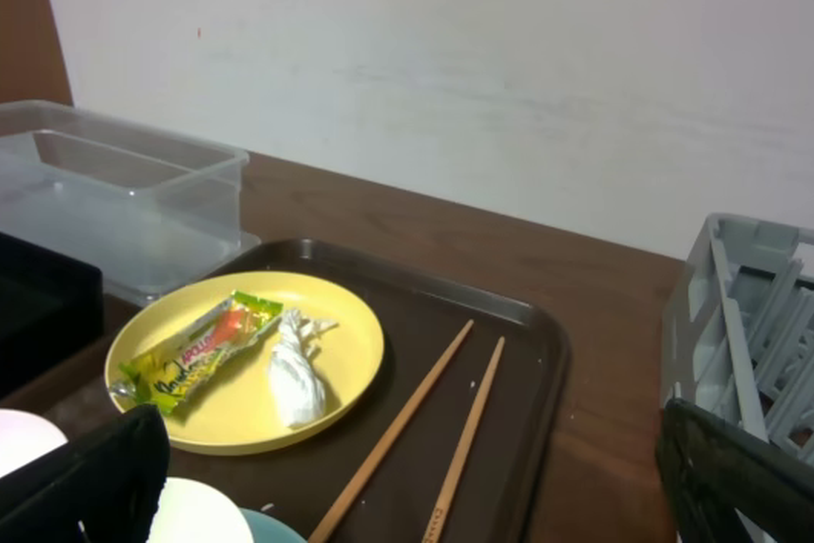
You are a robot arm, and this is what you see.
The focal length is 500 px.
Query: Where is the plate at (x=224, y=422) left-right relative to the gripper fingers, and how far? Reply in plain English.
Result: Just about 111 mm left.
Query: how far forward along the gripper's pointing direction is the plate at (x=224, y=422) relative to the finger tips
Reply in plain English.
Result: 166 mm or so.
